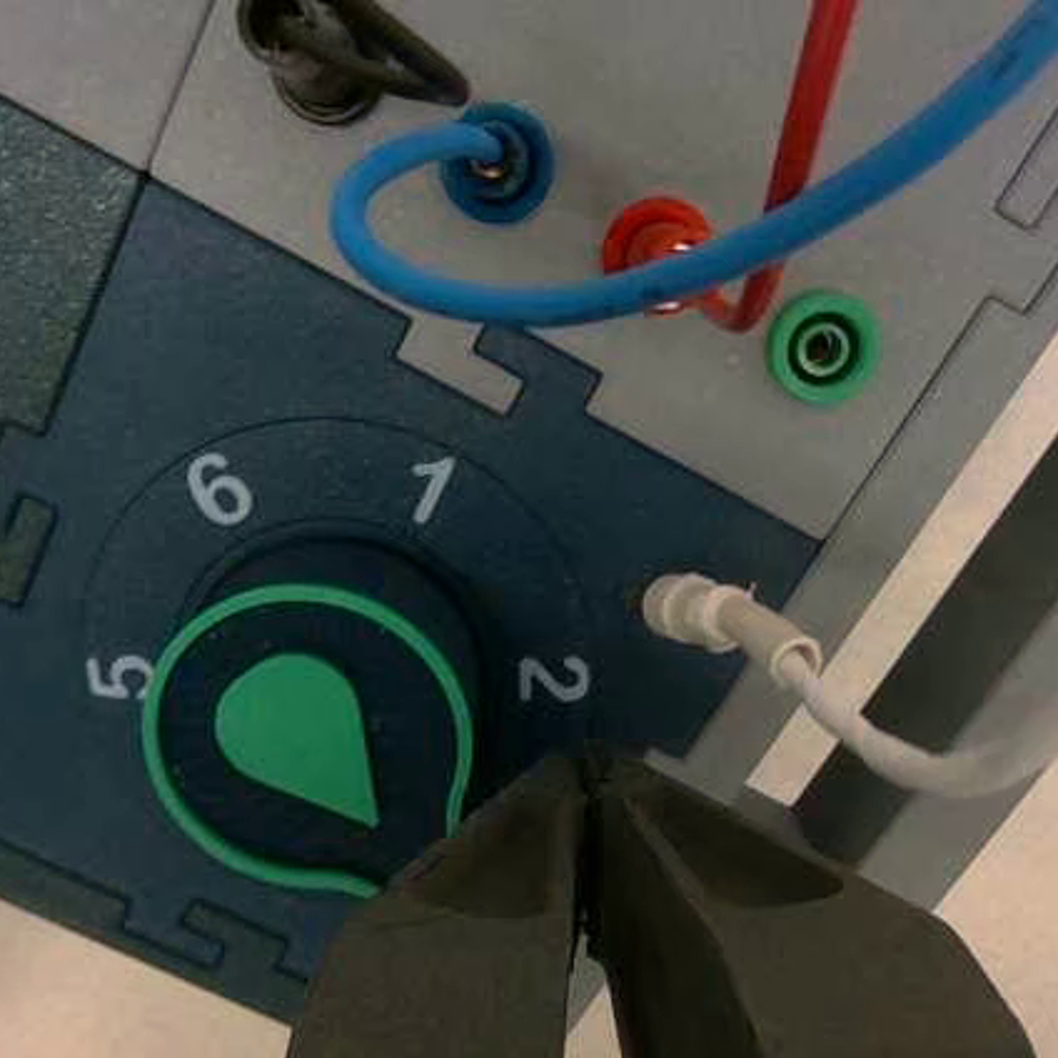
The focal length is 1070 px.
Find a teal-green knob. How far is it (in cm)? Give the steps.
Position in the image: (313, 739)
Edge pixels: (309, 545), (309, 889)
Size in the image = 889 - 545 = 344 px
True size: about 4.4 cm
Distance = focal length * true size / size in the image = 1070 * 4.4 / 344 = 13.7 cm
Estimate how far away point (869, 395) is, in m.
0.136
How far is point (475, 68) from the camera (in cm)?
12.5
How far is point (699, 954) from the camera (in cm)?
8.4
